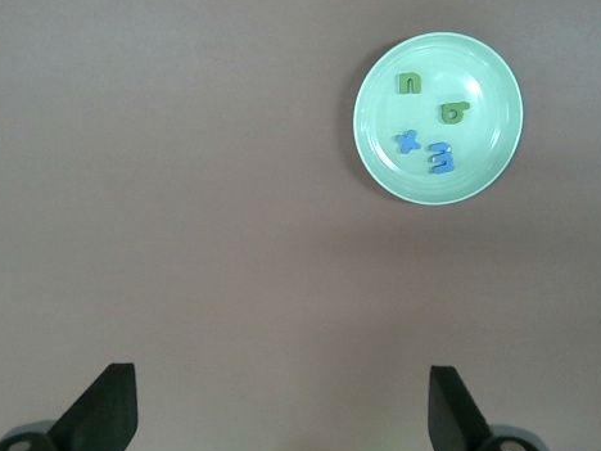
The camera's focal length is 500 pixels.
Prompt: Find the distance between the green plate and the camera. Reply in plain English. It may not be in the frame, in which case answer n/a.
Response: Depth: 59.6 centimeters.

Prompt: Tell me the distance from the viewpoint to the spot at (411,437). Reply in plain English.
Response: About 71.4 centimeters.

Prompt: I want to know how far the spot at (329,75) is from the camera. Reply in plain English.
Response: The camera is 58.6 centimeters from the spot at (329,75).

